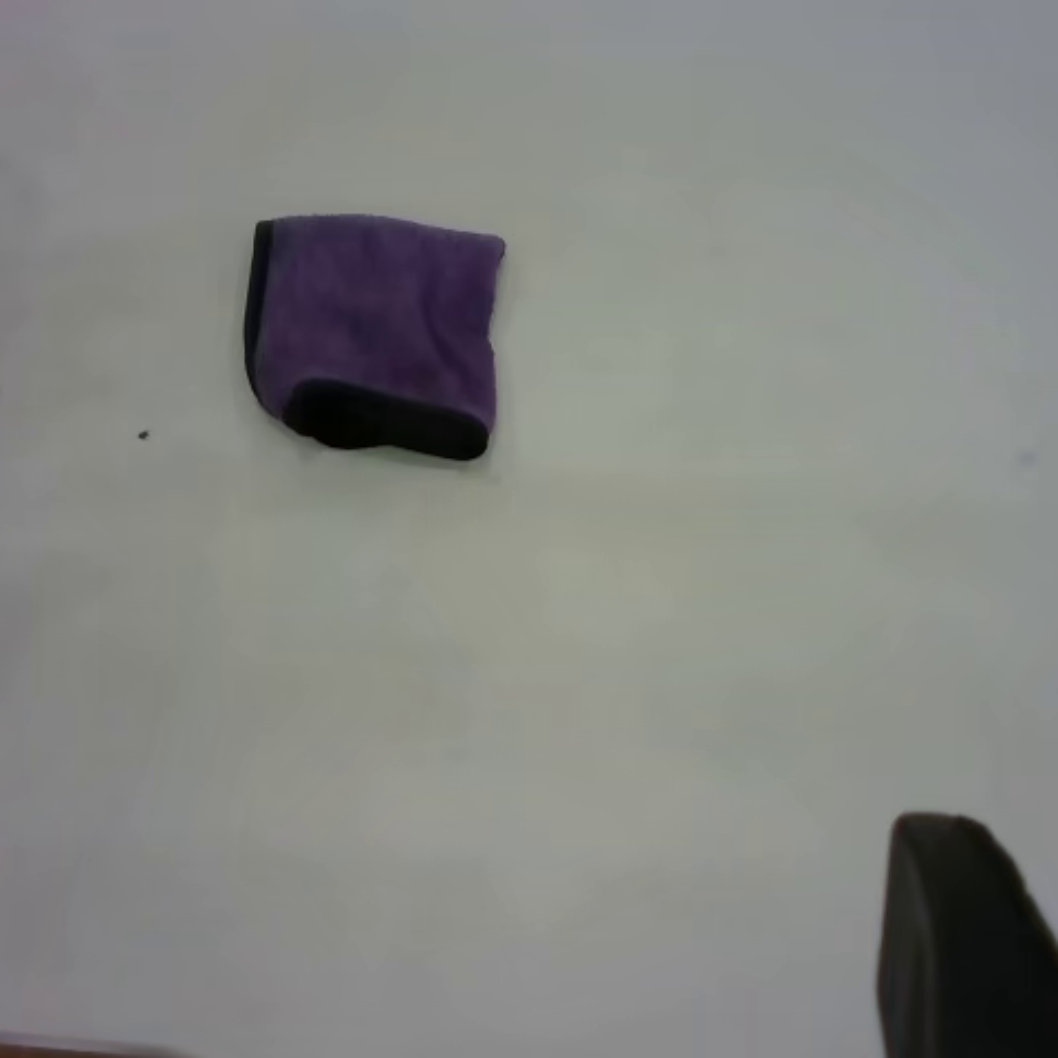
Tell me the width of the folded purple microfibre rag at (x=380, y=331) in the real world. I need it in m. ~0.107 metres
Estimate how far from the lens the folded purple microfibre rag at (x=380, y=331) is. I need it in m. ~0.587 metres
